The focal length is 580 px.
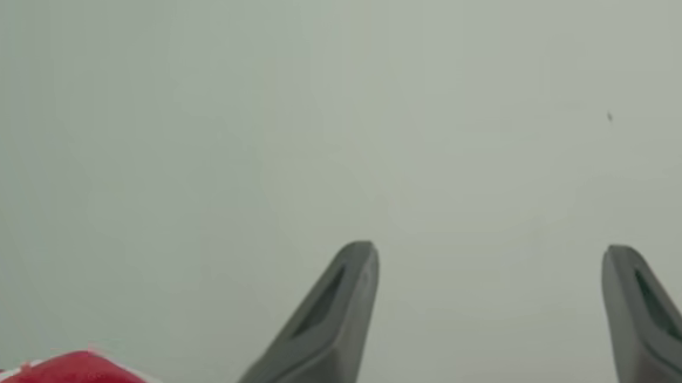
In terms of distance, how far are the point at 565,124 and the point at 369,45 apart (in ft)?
0.674

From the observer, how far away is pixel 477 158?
0.562 metres

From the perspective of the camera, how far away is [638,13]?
1.581 feet

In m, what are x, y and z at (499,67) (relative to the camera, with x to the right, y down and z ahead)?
(0.148, -0.120, 0.538)

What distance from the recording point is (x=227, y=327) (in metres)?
0.702

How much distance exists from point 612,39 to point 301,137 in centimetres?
32.3

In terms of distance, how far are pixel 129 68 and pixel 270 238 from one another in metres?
0.227

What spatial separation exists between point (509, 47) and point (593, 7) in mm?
85

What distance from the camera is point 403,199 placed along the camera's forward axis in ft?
1.961

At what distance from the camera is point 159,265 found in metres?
0.717

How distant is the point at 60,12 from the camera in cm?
69.6

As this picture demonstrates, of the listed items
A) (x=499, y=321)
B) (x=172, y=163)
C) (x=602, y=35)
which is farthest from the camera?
(x=172, y=163)

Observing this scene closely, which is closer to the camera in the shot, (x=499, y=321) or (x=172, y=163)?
(x=499, y=321)

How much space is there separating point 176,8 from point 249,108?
4.72 inches

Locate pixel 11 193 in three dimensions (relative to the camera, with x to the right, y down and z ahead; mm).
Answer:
(-368, 5, 768)

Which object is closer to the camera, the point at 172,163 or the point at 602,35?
the point at 602,35

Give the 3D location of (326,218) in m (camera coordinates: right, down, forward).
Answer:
(-0.015, 0.028, 0.632)

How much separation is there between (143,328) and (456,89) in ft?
1.519

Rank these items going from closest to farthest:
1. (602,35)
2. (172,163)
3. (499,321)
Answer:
(602,35), (499,321), (172,163)

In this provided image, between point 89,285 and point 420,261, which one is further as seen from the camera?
point 89,285

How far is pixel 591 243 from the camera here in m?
0.532

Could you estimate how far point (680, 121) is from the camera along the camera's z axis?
48.2cm

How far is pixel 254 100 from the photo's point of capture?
636mm
